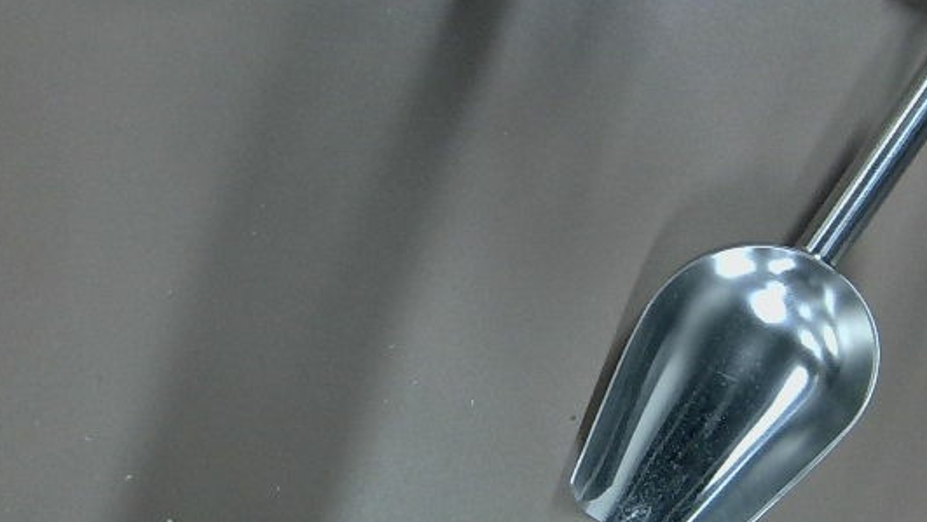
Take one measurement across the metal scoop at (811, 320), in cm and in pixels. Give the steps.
Actual size ~ 7.9 cm
Opposite edges: (737, 246), (874, 383)
Size in the image = sqrt((874 - 737)**2 + (383 - 246)**2) = 194 px
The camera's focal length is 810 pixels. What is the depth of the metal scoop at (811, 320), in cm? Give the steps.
Distance from the camera = focal length * actual size / size in the image = 810 * 7.9 / 194 = 33.0 cm
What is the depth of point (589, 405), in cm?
36.2
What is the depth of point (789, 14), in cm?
36.1
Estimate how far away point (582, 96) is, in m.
0.358
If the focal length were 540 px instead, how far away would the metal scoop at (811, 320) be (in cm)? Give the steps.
Distance from the camera = focal length * actual size / size in the image = 540 * 7.9 / 194 = 22.0 cm
